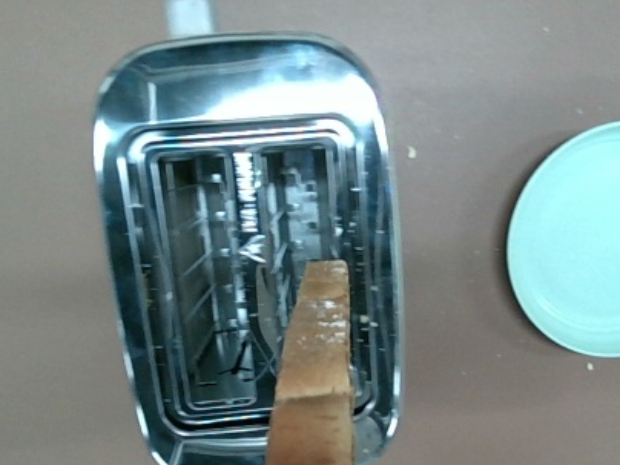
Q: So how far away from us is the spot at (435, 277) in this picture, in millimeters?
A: 503 millimeters, roughly.
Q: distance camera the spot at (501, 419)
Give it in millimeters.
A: I'd estimate 521 millimeters.
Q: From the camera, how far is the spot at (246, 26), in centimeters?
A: Depth: 47.7 centimeters.
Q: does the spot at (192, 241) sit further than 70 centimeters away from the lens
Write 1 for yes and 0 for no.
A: 0
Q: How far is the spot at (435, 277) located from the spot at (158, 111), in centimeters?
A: Estimated: 28.6 centimeters.
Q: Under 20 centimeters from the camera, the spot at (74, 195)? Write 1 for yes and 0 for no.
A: 0
